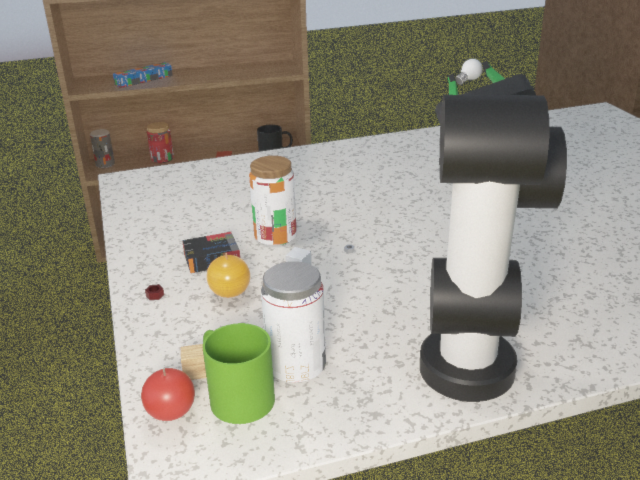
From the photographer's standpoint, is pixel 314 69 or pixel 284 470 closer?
pixel 284 470

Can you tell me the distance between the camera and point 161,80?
239.6cm

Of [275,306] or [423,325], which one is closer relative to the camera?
[275,306]

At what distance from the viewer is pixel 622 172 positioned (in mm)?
1529

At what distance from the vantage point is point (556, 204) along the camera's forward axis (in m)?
0.840

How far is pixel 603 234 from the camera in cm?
130.3

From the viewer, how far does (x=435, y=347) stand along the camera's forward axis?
979 mm

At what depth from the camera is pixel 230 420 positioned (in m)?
0.912

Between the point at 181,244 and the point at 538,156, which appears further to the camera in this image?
the point at 181,244

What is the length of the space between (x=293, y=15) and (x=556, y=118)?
103.4 cm

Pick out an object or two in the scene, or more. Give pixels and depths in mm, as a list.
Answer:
- jar (295, 320): 920 mm
- mug (239, 382): 880 mm

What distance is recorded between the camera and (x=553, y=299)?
44.52 inches

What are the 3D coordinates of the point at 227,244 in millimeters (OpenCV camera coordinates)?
(-159, 8, 1251)

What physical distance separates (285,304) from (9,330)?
5.337 feet

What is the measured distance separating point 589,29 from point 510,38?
2.992 meters

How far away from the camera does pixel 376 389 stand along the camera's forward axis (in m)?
0.962

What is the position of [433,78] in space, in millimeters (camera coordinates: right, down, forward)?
(677, -964, 4341)

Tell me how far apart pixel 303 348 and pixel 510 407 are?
274 millimetres
